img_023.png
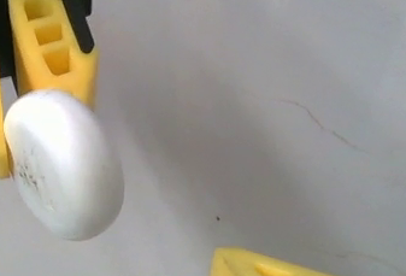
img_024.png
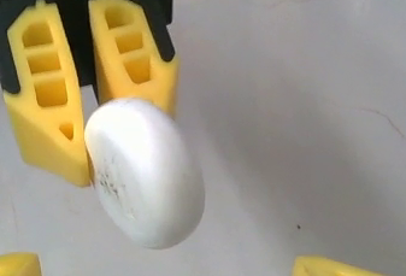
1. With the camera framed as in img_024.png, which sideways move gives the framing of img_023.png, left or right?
Right
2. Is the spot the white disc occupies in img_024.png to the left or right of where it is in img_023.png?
Right
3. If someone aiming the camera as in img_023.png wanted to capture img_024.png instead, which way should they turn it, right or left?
Left
